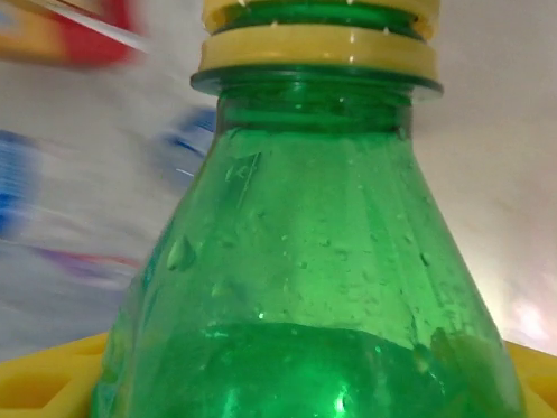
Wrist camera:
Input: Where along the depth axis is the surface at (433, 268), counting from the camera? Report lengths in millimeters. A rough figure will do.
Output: about 63mm
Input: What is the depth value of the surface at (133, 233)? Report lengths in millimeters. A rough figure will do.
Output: about 312mm
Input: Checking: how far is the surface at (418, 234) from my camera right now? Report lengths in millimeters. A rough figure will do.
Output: about 64mm
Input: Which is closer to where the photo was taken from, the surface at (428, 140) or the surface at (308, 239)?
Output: the surface at (308, 239)
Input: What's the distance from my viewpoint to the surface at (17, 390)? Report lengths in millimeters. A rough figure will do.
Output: about 71mm
